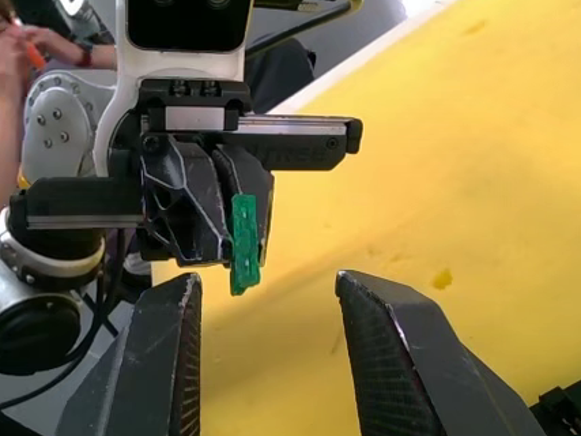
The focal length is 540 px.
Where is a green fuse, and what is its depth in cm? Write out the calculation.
Location: (245, 235)
Endpoints: (244, 195), (244, 290)
Size in the image = 290 - 195 = 95 px
True size: about 1.9 cm
Distance from the camera = focal length * true size / size in the image = 540 * 1.9 / 95 = 10.8 cm
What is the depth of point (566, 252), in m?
0.25
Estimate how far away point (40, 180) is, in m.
0.17
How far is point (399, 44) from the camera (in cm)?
55.7
